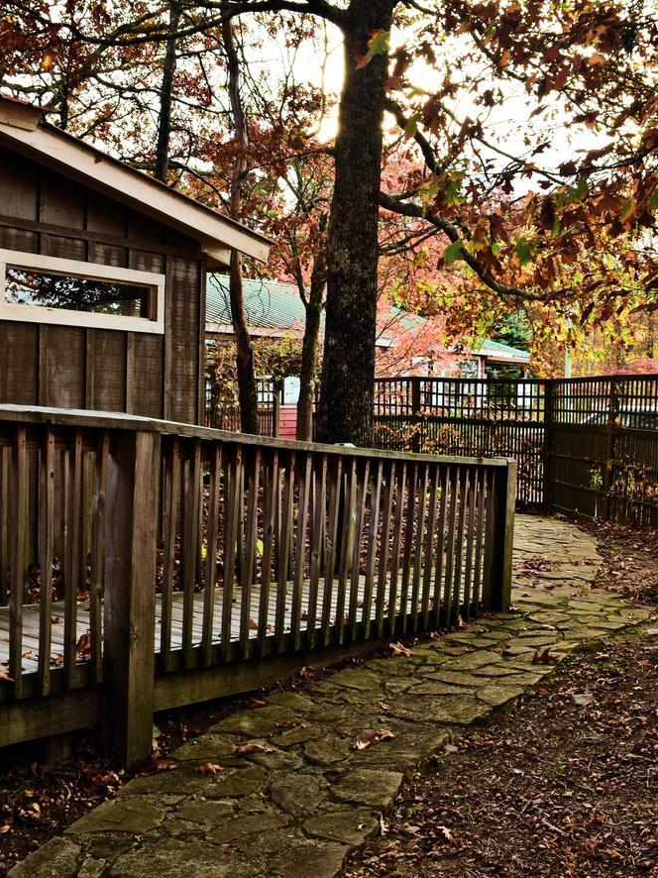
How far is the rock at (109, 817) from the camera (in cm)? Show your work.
Edges: (73, 824), (160, 824)
Physical span ≈ 32.8 cm
Apparent span = 160 - 73 = 87 px
Focal length ≈ 960 px
Depth = focal length · physical span / apparent span = 960 · 32.8 / 87 = 361.9 cm
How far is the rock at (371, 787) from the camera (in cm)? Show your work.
Edges: (331, 786), (397, 792)
Physical span ≈ 27.3 cm
Apparent span = √((397 - 331)² + (792 - 786)²) = 66 px
Depth = focal length · physical span / apparent span = 960 · 27.3 / 66 = 397.1 cm
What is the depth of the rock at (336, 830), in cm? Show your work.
Edges: (304, 830), (380, 823)
Physical span ≈ 28.7 cm
Apparent span = √((380 - 304)² + (830 - 823)²) = 76 px
Depth = focal length · physical span / apparent span = 960 · 28.7 / 76 = 362.5 cm
